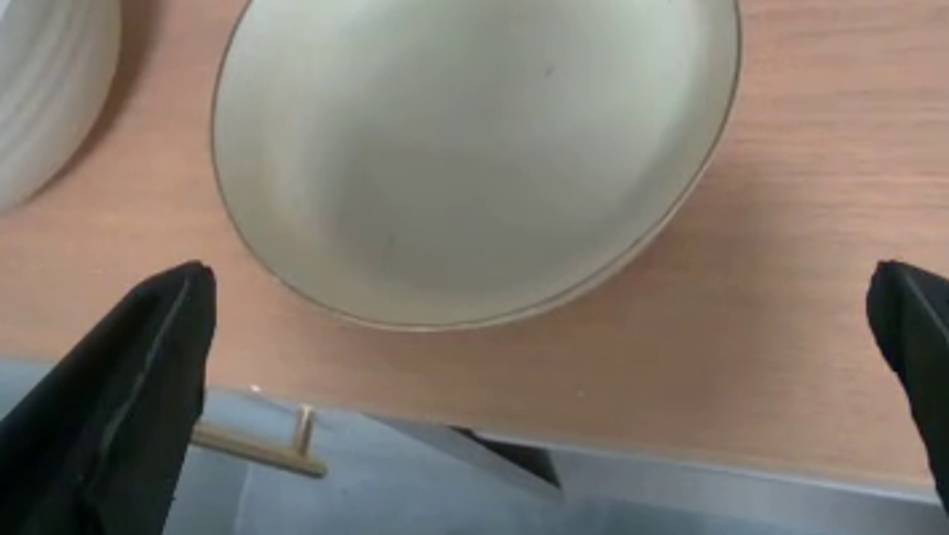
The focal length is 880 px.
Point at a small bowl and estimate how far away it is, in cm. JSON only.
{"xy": [482, 54], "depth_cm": 29.3}
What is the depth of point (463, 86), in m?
0.291
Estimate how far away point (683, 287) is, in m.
0.242
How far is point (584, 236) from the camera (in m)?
0.256
